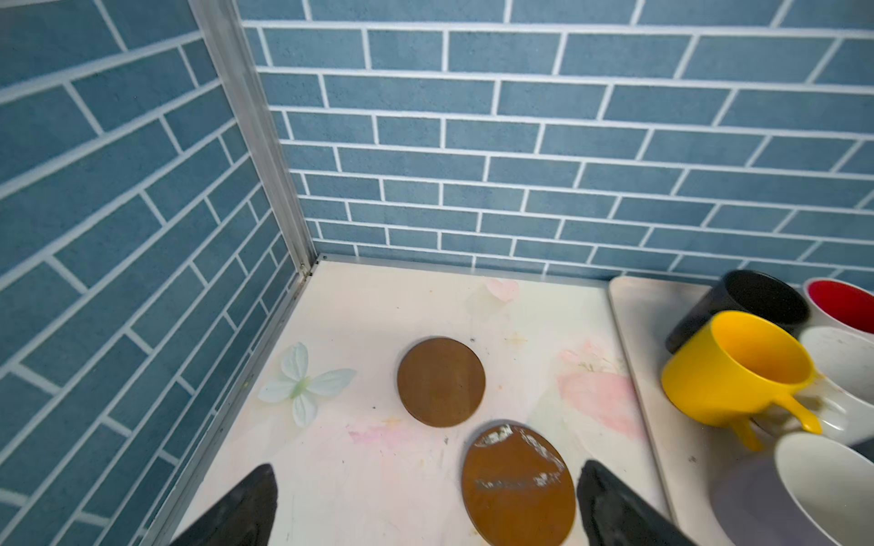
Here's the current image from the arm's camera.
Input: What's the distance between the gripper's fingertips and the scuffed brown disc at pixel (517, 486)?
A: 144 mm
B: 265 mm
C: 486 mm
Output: B
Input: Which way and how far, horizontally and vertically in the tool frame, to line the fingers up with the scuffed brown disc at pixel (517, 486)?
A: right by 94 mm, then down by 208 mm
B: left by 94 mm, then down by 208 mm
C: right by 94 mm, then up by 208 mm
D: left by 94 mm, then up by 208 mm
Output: A
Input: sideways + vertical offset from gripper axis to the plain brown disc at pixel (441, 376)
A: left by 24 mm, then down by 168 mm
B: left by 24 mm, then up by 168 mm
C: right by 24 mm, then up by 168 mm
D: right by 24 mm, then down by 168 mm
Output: D
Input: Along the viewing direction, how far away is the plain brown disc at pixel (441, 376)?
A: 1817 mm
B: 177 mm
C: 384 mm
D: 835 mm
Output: C
